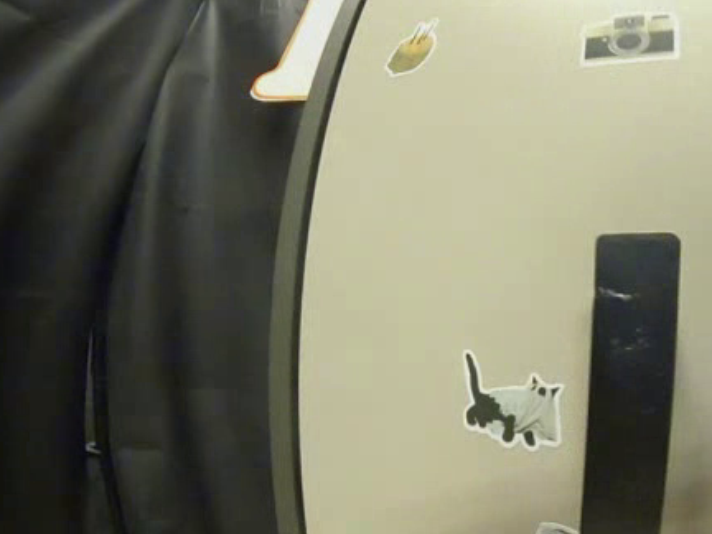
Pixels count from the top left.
- I'm wondering how far point (251, 526) is from point (168, 475).
[a] 4.6 centimeters
[b] 8.0 centimeters
[c] 14.0 centimeters
- c
- I'm wondering how far point (231, 119) is from point (195, 46).
[a] 16.8 centimeters
[b] 11.7 centimeters
[c] 24.1 centimeters
- c
- I'm wondering how far point (200, 290) is from point (211, 215).
[a] 6.0 centimeters
[b] 2.9 centimeters
[c] 1.4 centimeters
[d] 12.3 centimeters
- d
- How far back from the lens is point (195, 46)?
[a] 166.3 centimeters
[b] 608.7 centimeters
[c] 87.0 centimeters
[d] 318.2 centimeters
- c
- Estimate depth: point (200, 290).
[a] 72.8 centimeters
[b] 41.1 centimeters
- a
- I want the one farther from the camera, point (251, 526) or point (231, 119).
[a] point (251, 526)
[b] point (231, 119)
- b
- Estimate depth: point (168, 475).
[a] 141.4 centimeters
[b] 64.8 centimeters
- b
- Along the viewing direction, how far away is point (126, 292)?
[a] 148.9 centimeters
[b] 70.0 centimeters
[c] 316.5 centimeters
- b
